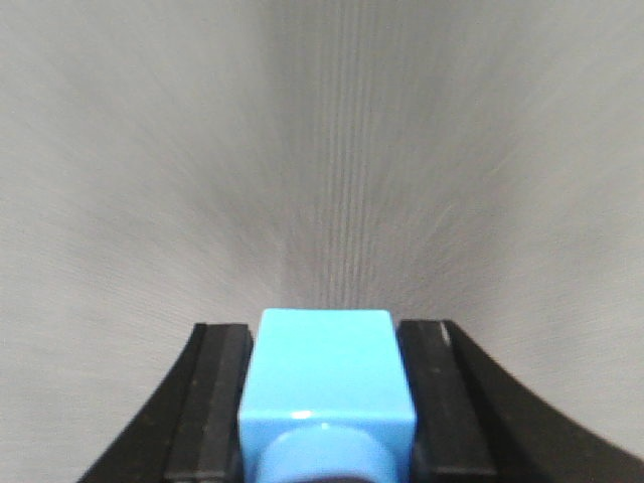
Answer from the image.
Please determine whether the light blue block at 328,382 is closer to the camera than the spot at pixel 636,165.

yes

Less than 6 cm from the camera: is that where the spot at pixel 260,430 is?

no

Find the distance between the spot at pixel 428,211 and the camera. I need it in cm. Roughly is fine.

17 cm

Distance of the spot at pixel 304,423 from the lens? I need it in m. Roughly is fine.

0.08 m

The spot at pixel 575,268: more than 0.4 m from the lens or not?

no

